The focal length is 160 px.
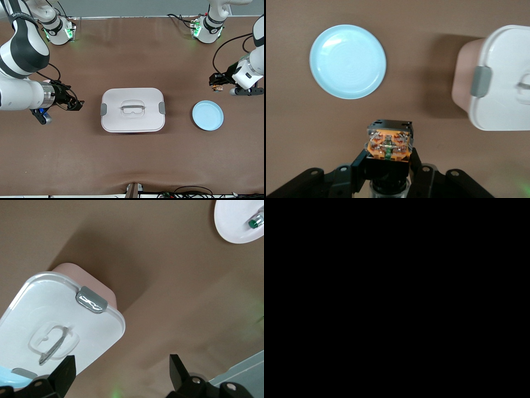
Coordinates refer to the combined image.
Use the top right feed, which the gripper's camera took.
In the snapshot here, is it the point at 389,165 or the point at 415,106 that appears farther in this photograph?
the point at 415,106

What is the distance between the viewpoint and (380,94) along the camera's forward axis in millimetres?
465

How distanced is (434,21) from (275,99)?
1.546 feet

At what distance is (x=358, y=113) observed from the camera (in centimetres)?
46.9

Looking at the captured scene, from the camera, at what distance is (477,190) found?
9.3 centimetres

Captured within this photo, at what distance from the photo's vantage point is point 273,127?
1.423 ft

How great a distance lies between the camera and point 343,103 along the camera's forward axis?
45.2 centimetres

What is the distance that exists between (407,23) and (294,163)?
52.2 centimetres

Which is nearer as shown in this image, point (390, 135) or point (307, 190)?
point (307, 190)

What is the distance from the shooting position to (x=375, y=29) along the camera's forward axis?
1.356 ft

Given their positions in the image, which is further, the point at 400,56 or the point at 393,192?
the point at 400,56

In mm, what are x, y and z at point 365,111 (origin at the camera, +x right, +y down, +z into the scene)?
(-100, 31, 471)

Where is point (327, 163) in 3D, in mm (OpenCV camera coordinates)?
(-225, 197, 495)

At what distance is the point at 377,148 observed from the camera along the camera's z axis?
127mm

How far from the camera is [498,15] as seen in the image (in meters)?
0.465

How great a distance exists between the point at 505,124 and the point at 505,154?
0.331 m

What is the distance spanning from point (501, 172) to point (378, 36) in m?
0.708
